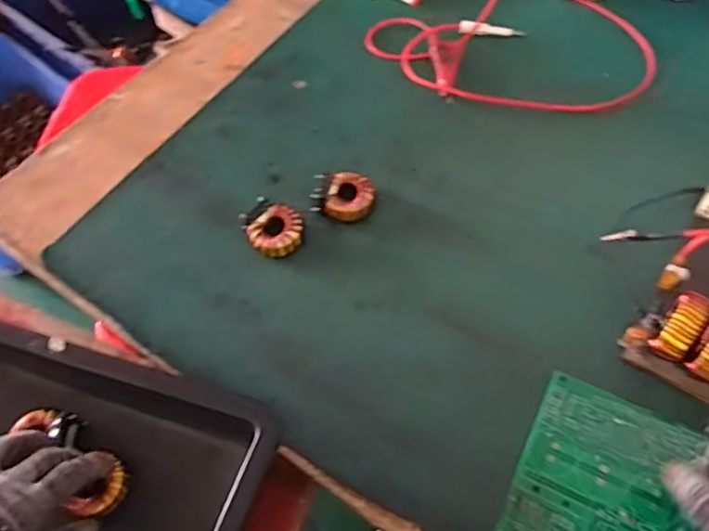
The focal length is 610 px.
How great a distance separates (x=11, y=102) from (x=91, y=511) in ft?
4.85

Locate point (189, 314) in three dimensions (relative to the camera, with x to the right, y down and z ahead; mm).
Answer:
(-142, 42, 526)

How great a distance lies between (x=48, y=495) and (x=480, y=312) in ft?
1.16

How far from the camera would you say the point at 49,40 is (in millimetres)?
1655

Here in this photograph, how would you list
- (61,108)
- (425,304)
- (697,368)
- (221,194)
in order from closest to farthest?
1. (697,368)
2. (425,304)
3. (221,194)
4. (61,108)

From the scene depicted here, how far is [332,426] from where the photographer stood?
1.542ft

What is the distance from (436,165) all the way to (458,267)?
116 millimetres

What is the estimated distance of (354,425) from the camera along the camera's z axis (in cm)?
47.5

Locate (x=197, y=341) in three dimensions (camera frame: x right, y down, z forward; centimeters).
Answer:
(-13.2, 6.4, 51.4)

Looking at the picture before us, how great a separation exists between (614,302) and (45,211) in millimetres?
533

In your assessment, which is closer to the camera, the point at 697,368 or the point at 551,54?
the point at 697,368

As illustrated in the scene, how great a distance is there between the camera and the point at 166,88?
0.69 m

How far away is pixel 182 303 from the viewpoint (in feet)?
1.74

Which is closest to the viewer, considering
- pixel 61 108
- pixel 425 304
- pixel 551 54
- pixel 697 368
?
pixel 697 368

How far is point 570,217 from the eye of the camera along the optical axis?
56.6 cm

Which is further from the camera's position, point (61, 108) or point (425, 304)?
point (61, 108)

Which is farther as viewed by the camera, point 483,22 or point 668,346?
point 483,22

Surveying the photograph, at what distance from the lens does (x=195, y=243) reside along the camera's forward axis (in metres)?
0.56

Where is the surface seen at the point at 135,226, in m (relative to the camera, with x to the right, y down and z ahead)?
(-0.207, -0.036, 0.576)

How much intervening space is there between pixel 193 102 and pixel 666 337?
1.700 feet

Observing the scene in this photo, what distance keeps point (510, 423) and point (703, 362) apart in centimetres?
14.2

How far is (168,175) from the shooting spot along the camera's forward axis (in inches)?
24.17

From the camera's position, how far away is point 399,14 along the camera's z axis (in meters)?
0.73
